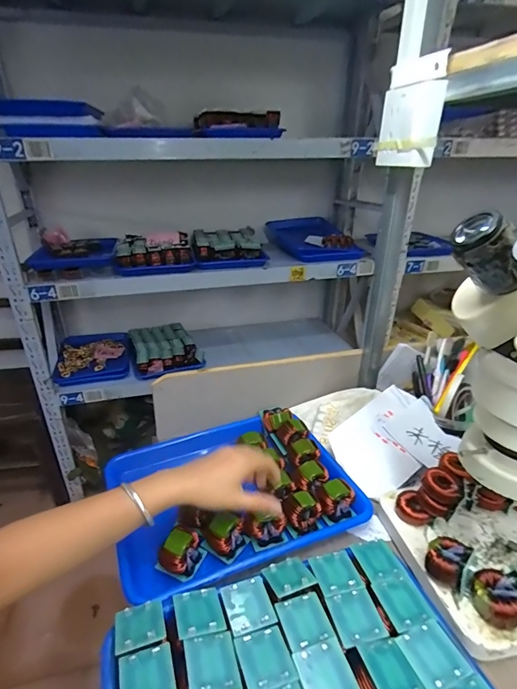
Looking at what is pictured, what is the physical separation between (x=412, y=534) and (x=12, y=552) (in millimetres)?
452

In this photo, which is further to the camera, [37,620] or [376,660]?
[37,620]

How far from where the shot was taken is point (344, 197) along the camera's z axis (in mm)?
1641

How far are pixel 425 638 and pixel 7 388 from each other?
1.63 m

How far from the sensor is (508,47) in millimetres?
394

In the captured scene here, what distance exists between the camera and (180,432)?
2.208ft

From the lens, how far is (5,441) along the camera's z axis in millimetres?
1289

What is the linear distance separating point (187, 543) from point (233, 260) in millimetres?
984

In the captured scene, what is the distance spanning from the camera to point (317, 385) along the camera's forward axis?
71.9cm

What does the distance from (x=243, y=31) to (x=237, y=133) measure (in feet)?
1.36

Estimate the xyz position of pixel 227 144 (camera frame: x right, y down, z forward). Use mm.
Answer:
(-93, -573, 1115)

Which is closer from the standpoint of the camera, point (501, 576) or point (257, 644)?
point (257, 644)

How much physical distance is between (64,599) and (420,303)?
1796 mm

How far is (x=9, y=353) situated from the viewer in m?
1.60

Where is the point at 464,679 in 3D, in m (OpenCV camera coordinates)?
(0.174, 0.286, 0.318)

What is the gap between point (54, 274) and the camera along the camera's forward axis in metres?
1.14

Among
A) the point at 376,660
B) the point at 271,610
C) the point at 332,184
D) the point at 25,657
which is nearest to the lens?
the point at 376,660

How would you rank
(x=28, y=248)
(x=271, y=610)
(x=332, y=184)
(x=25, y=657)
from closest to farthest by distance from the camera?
(x=271, y=610) → (x=25, y=657) → (x=28, y=248) → (x=332, y=184)

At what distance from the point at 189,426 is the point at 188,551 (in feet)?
0.88

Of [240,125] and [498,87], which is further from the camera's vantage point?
[240,125]

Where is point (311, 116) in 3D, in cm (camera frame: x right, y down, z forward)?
(22.0, -95.7, 166.2)

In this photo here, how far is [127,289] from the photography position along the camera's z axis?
119.9 cm

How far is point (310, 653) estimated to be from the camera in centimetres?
32.7
